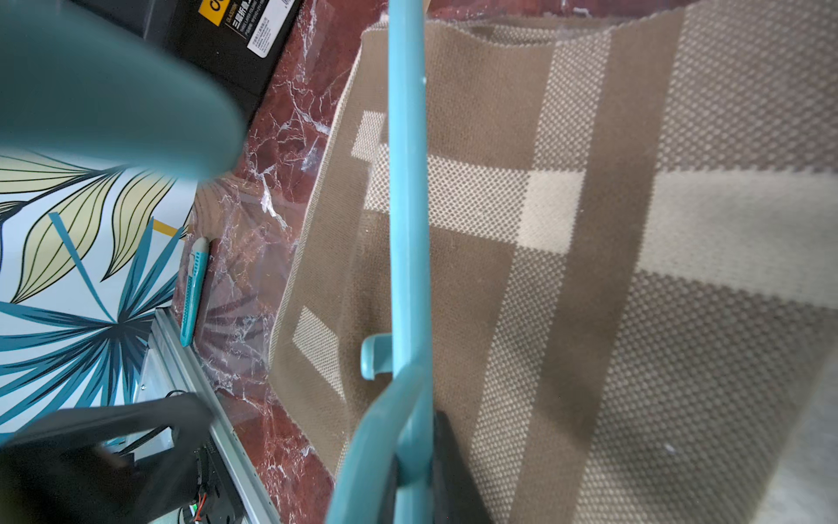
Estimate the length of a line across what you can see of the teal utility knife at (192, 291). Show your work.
Actual size ~ 16.0 cm
Opposite edges: (183, 346), (203, 237)
Apparent size = sqrt((203 - 183)**2 + (346 - 237)**2) = 111 px
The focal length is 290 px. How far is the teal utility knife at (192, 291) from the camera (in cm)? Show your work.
Depth = focal length * actual size / apparent size = 290 * 16.0 / 111 = 41.8 cm
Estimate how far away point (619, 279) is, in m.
0.11
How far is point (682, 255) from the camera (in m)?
0.10
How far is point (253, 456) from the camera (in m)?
0.32
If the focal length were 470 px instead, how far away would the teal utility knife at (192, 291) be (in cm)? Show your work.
Depth = focal length * actual size / apparent size = 470 * 16.0 / 111 = 67.7 cm
